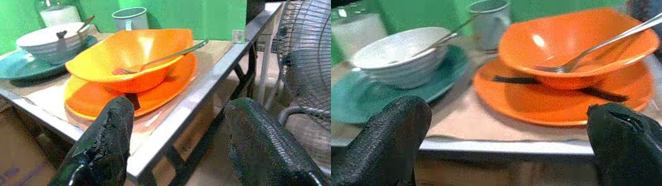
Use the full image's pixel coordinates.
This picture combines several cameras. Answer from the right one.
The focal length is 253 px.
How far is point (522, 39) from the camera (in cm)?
37.2
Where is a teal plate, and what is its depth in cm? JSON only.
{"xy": [347, 103], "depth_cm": 37.7}
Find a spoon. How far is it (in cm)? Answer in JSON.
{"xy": [447, 37], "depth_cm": 37.5}
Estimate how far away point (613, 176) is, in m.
0.08
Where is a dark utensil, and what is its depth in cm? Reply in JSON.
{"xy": [599, 91], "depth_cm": 29.4}
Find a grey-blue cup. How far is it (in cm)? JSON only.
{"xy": [491, 22], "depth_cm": 43.1}
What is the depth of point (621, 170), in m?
0.08
